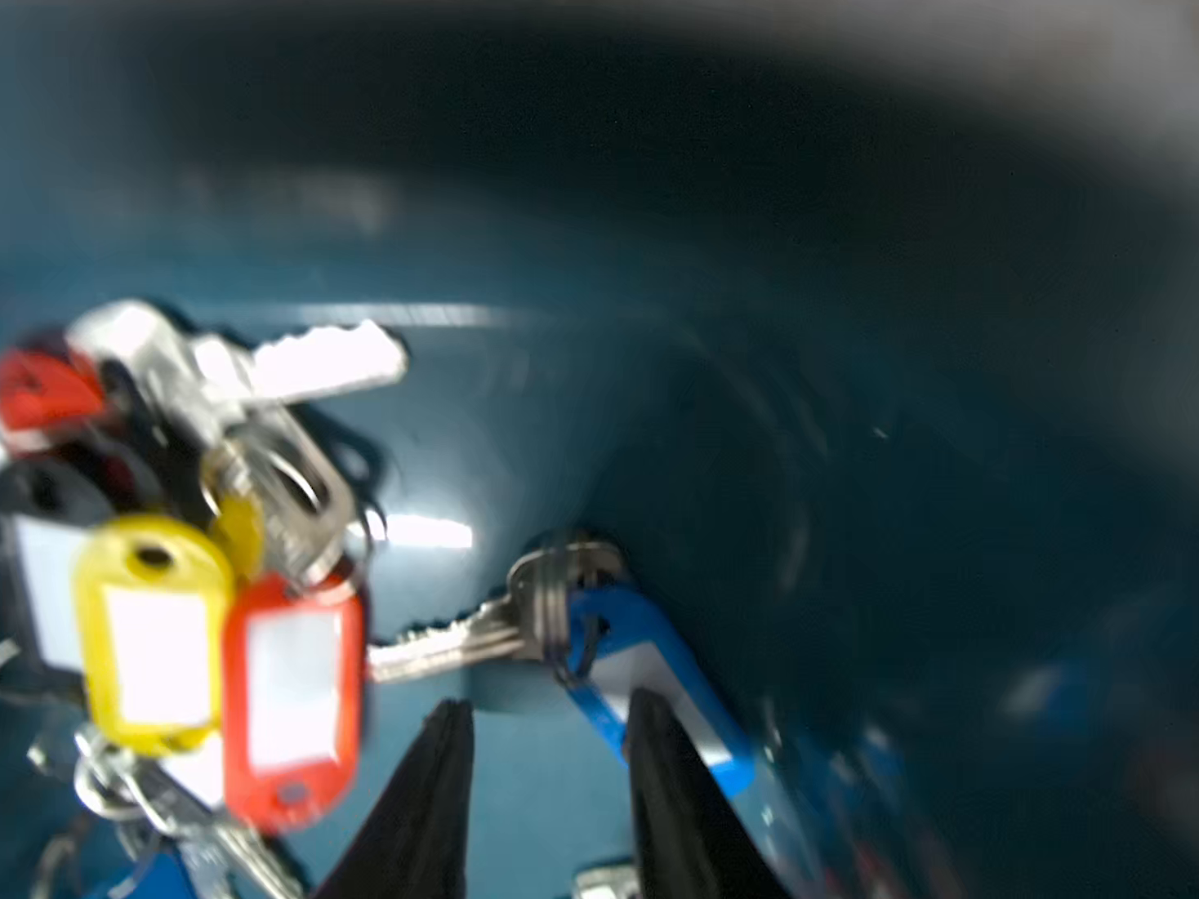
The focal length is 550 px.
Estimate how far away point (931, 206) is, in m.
0.070
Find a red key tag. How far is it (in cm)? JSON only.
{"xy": [289, 638], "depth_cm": 9.1}
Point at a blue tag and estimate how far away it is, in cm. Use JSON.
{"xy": [643, 652], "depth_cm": 8.5}
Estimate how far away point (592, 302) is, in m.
0.076
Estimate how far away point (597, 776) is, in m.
0.101
